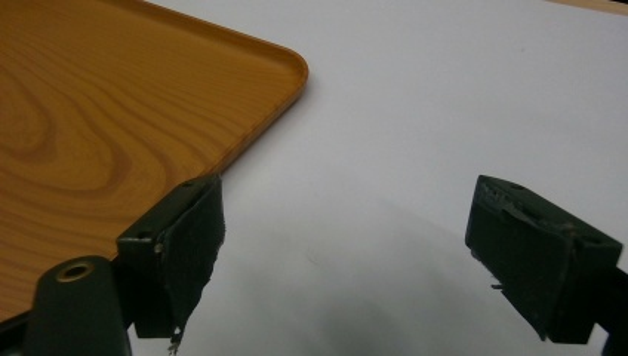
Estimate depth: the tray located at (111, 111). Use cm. 19.8
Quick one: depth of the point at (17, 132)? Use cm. 18.6
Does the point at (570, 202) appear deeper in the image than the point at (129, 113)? nope
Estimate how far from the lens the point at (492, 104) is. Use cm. 21.1
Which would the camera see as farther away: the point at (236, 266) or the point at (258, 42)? point at (258, 42)
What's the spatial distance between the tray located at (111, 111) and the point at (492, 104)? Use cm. 24.3
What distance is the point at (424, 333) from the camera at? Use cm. 12.2
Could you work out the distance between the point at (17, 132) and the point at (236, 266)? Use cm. 16.1
